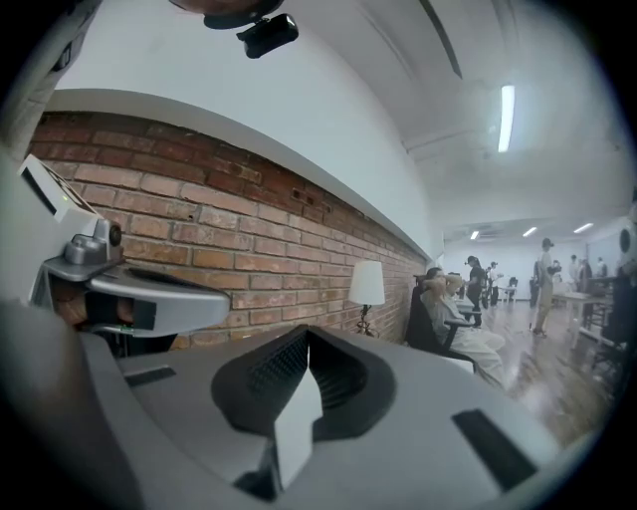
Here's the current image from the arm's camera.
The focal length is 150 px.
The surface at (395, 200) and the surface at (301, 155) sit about 84.6 centimetres from each other.
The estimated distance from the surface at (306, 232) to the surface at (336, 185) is 23.2 centimetres.
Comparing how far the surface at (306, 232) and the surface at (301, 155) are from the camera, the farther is the surface at (306, 232).
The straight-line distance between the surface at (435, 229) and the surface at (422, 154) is 150.8 centimetres.
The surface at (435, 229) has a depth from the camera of 255.3 centimetres.
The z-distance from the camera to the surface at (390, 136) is 114.3 centimetres.
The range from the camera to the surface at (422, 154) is 181.9 centimetres.
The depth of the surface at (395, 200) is 97.3 centimetres.
